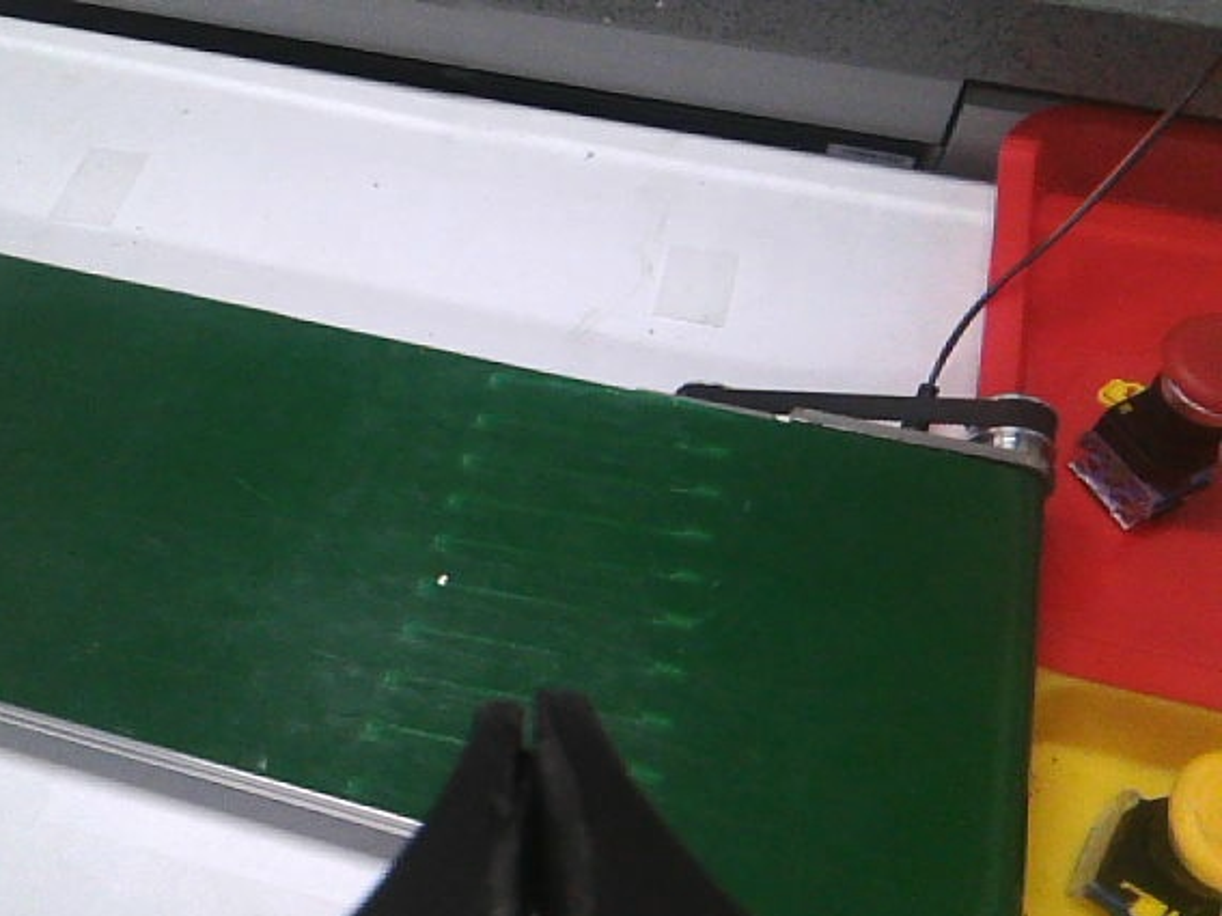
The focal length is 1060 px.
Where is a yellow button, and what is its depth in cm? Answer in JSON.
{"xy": [1195, 802], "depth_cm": 26.5}
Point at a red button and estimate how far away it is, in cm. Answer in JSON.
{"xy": [1195, 339], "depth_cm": 33.3}
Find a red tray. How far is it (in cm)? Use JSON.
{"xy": [1128, 598], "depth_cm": 37.1}
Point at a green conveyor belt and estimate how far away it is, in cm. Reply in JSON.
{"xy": [266, 544], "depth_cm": 31.8}
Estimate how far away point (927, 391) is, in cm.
39.1
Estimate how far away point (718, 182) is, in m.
0.48
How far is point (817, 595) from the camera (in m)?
0.30
